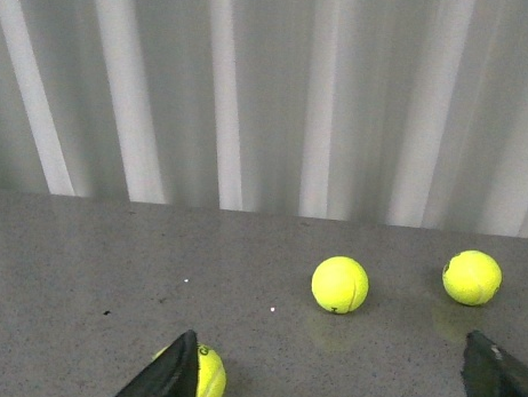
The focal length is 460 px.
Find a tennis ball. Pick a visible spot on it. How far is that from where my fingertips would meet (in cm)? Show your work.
Where the fingertips would meet: pixel (325, 351), depth ≈ 10.2 cm
Tennis ball: pixel (340, 283), depth ≈ 52.2 cm
Forward = object depth - fingertip depth = 52.2 - 10.2 = 42.0 cm
Right of the fingertips ≈ 5.4 cm
Down from the fingertips ≈ 1.1 cm
Straight-line distance = sqrt(forward^2 + right^2 + down^2) = sqrt(42.0^2 + 5.4^2 + 1.1^2) = 42.4 cm
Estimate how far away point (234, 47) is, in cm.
61.9
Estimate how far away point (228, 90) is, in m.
0.657
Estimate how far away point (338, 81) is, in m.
0.633
